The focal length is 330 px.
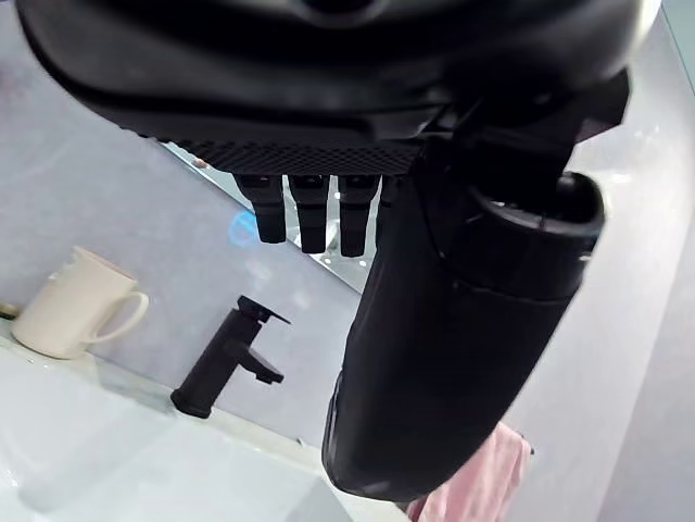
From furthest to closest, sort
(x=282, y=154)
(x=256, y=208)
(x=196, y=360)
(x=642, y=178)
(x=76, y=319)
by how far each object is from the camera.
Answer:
(x=642, y=178) → (x=196, y=360) → (x=76, y=319) → (x=256, y=208) → (x=282, y=154)

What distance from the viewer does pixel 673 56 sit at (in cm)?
110.7

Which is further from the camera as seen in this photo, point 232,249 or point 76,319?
point 232,249

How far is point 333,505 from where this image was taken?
46.1 cm

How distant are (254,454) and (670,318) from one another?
1453 mm

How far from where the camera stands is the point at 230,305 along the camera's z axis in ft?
1.765

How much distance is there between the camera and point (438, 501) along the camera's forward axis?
0.725 m

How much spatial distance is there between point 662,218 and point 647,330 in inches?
15.17

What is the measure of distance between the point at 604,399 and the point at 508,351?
4.291 feet

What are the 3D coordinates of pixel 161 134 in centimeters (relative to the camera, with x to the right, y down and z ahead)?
(-3.6, -2.5, 6.1)

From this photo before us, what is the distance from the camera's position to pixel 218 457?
1.455 ft

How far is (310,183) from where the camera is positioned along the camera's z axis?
0.440ft

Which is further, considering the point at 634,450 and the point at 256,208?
the point at 634,450

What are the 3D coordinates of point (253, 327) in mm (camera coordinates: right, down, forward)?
(-154, 75, 474)

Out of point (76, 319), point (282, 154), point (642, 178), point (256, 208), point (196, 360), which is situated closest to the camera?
point (282, 154)

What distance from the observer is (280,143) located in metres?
0.064

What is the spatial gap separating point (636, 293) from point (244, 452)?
1.249m

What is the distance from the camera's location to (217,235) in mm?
521

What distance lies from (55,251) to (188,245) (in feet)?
0.497

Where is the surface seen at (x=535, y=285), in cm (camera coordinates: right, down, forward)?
(2.4, 0.1, 4.7)

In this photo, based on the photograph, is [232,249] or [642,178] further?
[642,178]

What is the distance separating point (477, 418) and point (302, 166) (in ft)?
0.224

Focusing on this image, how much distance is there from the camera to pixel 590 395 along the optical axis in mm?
1024
